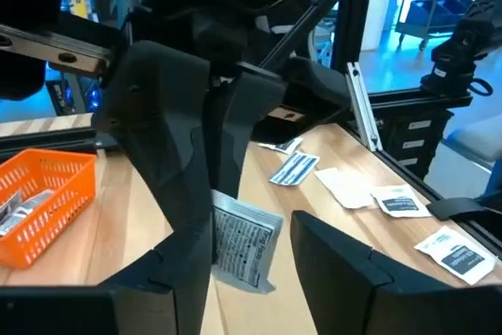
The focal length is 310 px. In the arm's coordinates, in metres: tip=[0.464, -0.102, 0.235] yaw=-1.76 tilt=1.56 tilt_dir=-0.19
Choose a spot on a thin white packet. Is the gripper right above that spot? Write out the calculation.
Thin white packet: at (459, 255)
Going straight down, the gripper lands at: (254, 243)
Error right in the image ~ 0.213 m
Error up in the image ~ 0.160 m, after correcting for the viewing angle (in raw pixels, the point is below the landing spot)
Image right, in the arm's axes = (cos(yaw), sin(yaw)) = (cos(-1.76), sin(-1.76)) = (-0.188, -0.982)
Image up, in the arm's axes = (-sin(yaw), cos(yaw)) = (0.982, -0.188)
Move = error right * image right + error up * image up = 0.213 * (-0.188, -0.982) + 0.160 * (0.982, -0.188) = (0.117, -0.239) m
New position = tip + move = (0.464, -0.102) + (0.117, -0.239) = (0.581, -0.341) m
Distance to move = sqrt(0.117**2 + (-0.239)**2) = 0.266 m
Lined up (within 0.02 m)? 0.266 >= 0.02, so no
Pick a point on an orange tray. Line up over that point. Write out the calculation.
Orange tray: at (39, 170)
Going straight down, the gripper lands at: (254, 243)
Error right in the image ~ -0.280 m
Error up in the image ~ 0.307 m
Image right, in the arm's axes = (cos(yaw), sin(yaw)) = (cos(-1.76), sin(-1.76)) = (-0.188, -0.982)
Image up, in the arm's axes = (-sin(yaw), cos(yaw)) = (0.982, -0.188)
Move = error right * image right + error up * image up = -0.280 * (-0.188, -0.982) + 0.307 * (0.982, -0.188) = (0.354, 0.217) m
New position = tip + move = (0.464, -0.102) + (0.354, 0.217) = (0.818, 0.115) m
Distance to move = sqrt(0.354**2 + 0.217**2) = 0.415 m
Already lined up (within 0.02 m)? 0.415 >= 0.02, so no
